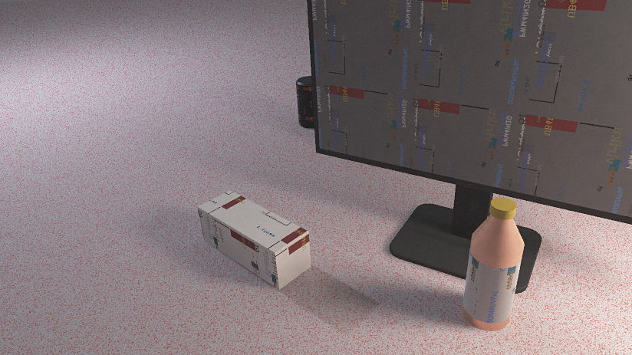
**Question:** how far apart the bottle at (493, 268) and the monitor at (496, 100)
[inches] Leave out the unit.
**Answer:** 9.2

**Question:** Calculate the distance from the spot at pixel (604, 212) to the box at (255, 238). [inches] Leave out the unit.
**Answer:** 19.6

**Question:** What is the Euclidean distance between the spot at pixel (258, 238) and the spot at pixel (439, 294)? [inches] Leave out the unit.
**Answer:** 11.2

**Question:** please estimate depth for the spot at pixel (591, 250)
[inches] Leave out the unit.
**Answer:** 30.8

**Question:** Any idea how far the spot at pixel (453, 314) is from the spot at pixel (238, 221)? [inches] Leave out the unit.
**Answer:** 14.1

